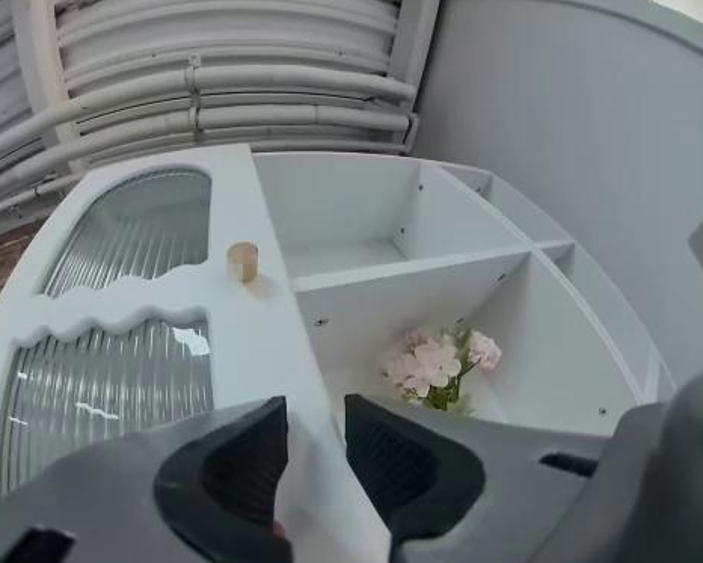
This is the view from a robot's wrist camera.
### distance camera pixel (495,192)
Approximately 63.4cm

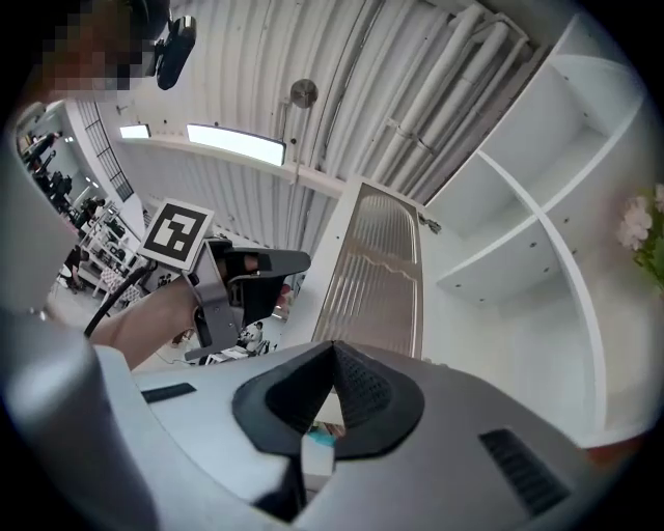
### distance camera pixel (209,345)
Approximately 12.3cm

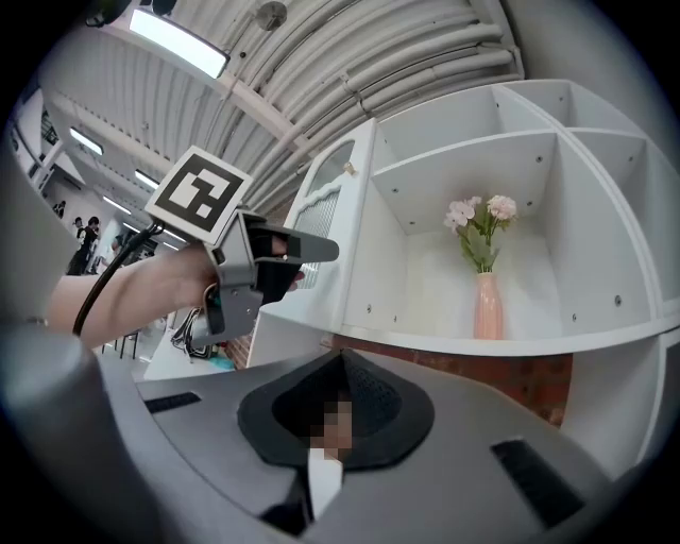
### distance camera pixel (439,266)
Approximately 38.8cm

